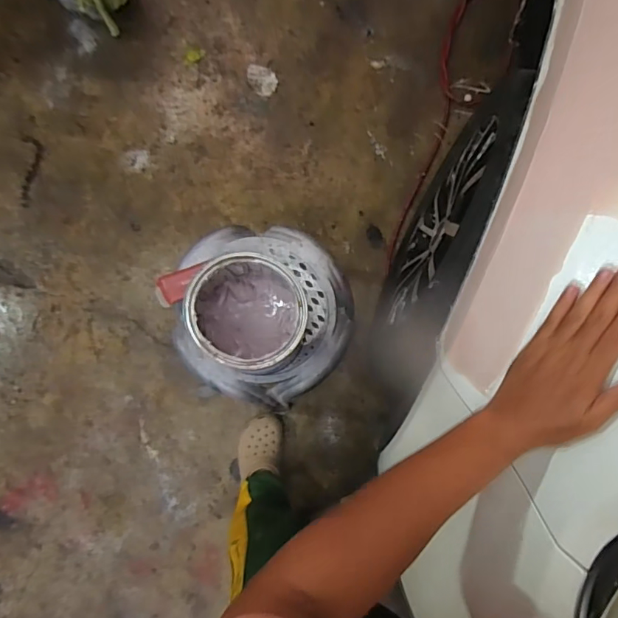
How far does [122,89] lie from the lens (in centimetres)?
144.1

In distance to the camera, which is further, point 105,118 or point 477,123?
point 105,118

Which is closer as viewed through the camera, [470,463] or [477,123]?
[470,463]

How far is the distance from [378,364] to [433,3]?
3.524 ft

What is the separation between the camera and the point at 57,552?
4.146ft

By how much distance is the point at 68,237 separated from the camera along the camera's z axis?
4.465ft

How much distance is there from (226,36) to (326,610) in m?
1.496

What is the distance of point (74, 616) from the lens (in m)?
1.237

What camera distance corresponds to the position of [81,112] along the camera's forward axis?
4.650ft

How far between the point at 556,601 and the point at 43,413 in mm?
1281

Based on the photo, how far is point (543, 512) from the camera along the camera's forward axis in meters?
0.417

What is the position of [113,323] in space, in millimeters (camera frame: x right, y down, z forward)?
(-491, 55, 1353)

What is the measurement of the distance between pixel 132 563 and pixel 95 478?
249 millimetres

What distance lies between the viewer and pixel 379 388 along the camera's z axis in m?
1.292

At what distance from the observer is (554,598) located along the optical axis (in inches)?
15.86

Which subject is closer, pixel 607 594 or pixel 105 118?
pixel 607 594

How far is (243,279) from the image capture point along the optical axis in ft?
2.747

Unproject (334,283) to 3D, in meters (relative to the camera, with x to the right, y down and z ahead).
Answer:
(0.057, -0.040, 0.907)

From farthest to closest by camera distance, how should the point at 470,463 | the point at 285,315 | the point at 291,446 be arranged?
the point at 291,446 → the point at 285,315 → the point at 470,463

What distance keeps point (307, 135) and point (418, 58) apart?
0.401 metres

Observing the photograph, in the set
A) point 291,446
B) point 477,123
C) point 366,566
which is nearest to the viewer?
point 366,566

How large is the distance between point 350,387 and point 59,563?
0.872 metres

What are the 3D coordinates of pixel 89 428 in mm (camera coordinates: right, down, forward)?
(-550, 325, 1305)
